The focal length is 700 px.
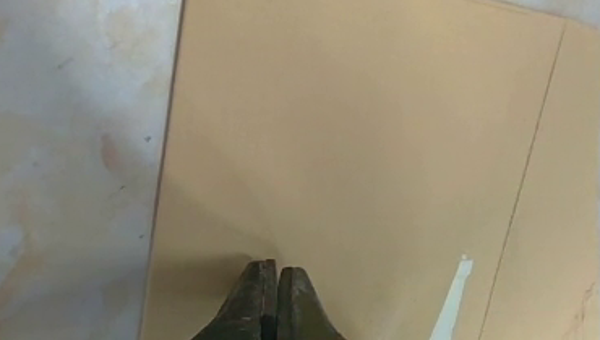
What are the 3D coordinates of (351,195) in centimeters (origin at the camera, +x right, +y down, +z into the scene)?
(1.1, 0.6, 15.9)

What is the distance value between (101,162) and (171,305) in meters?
0.034

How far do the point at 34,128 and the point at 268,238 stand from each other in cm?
5.5

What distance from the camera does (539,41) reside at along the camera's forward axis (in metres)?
0.184

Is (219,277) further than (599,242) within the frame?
No

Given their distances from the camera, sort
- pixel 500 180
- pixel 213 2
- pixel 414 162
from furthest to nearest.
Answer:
pixel 500 180
pixel 414 162
pixel 213 2

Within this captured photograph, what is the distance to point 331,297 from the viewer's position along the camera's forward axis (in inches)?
6.45

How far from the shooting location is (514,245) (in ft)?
0.664

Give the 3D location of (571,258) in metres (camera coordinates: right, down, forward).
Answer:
(0.085, 0.028, 0.223)

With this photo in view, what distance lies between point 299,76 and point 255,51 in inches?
0.46

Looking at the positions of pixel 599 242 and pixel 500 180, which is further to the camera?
pixel 599 242

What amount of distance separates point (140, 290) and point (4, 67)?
50mm

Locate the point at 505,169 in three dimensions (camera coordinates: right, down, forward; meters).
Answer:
(0.055, 0.000, 0.190)

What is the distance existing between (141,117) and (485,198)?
0.331 feet

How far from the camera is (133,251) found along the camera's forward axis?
13.2cm

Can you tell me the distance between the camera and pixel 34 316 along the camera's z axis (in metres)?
0.123

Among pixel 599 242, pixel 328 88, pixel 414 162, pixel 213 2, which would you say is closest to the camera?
pixel 213 2

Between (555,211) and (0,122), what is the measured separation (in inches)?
6.28

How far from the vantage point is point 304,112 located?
5.72 inches

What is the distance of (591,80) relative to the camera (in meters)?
0.203

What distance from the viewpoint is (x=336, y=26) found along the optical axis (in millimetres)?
145

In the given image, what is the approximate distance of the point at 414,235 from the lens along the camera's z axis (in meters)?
0.175

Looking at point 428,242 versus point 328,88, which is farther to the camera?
point 428,242
